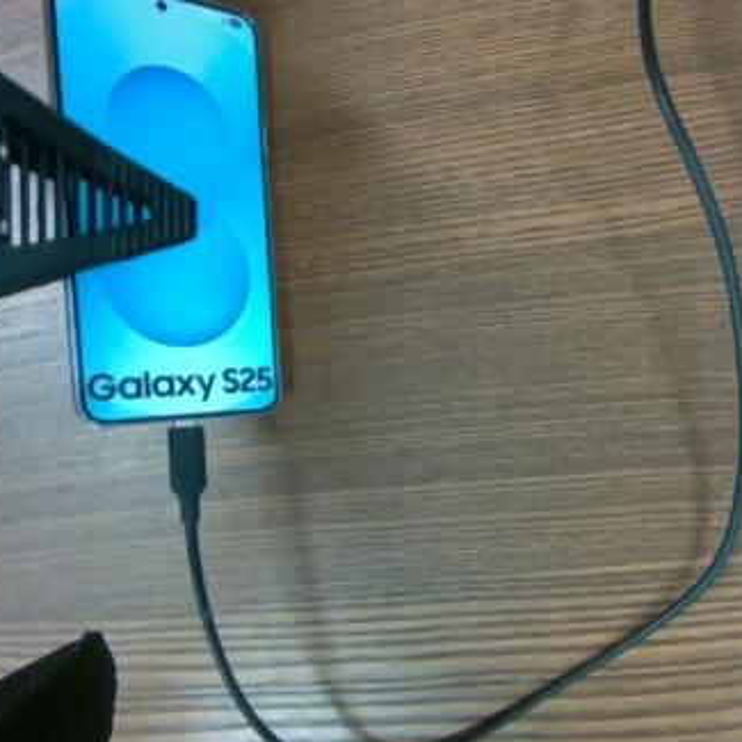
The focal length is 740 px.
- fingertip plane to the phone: 0.205m
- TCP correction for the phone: 0.109m to the left; 0.076m up
